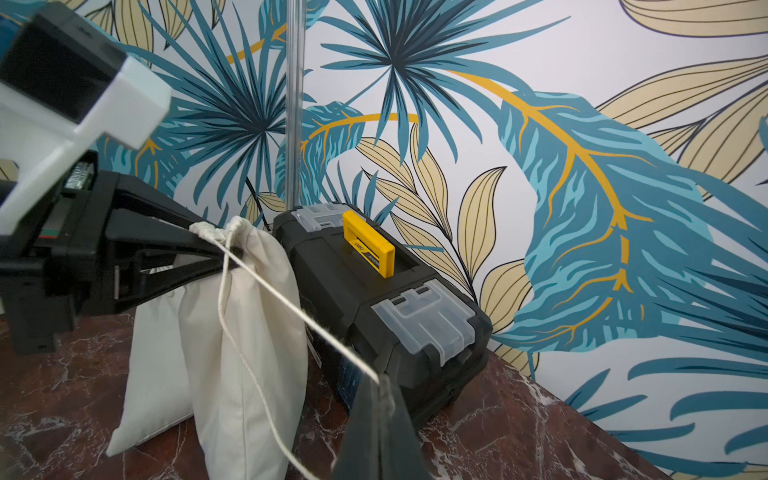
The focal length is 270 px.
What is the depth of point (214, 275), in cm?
20.2
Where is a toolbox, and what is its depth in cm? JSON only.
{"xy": [412, 325], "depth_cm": 34.0}
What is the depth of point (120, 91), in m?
0.117
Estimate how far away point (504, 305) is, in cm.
55.0
